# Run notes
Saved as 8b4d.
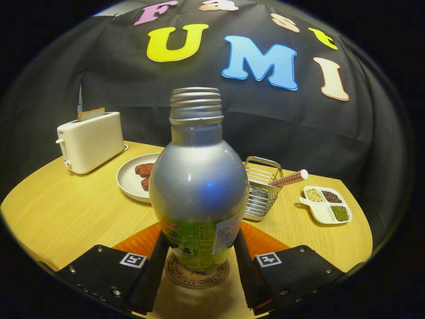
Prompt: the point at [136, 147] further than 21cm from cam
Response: Yes.

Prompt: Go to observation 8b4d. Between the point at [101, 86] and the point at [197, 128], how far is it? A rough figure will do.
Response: 98cm.

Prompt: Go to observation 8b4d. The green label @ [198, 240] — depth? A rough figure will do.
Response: 8cm.

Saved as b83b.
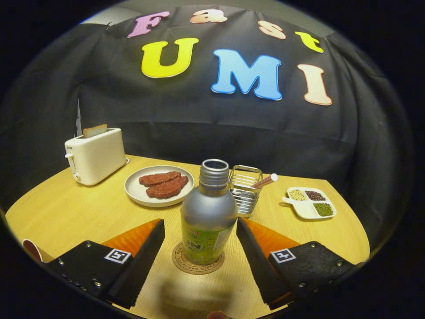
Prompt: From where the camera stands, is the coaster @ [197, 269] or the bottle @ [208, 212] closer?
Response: The bottle.

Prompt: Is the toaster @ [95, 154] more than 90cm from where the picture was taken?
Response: No.

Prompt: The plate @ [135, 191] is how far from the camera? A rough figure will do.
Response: 35cm.

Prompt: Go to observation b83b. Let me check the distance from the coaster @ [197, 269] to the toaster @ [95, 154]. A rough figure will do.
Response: 46cm.

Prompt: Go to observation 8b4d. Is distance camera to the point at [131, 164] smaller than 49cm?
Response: Yes.

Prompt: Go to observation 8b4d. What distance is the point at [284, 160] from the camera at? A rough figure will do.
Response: 57cm.

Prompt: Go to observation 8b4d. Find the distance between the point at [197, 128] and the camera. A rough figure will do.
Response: 7cm.

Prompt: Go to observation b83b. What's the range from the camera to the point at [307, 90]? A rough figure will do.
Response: 49cm.

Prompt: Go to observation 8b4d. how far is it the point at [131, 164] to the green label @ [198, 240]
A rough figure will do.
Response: 35cm.

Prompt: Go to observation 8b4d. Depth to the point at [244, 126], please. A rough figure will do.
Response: 56cm.

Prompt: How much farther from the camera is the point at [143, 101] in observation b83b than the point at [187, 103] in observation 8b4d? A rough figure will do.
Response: 57cm.

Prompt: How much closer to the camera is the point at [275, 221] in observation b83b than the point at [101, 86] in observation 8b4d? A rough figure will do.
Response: 30cm.

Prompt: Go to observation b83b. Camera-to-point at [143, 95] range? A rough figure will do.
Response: 63cm.

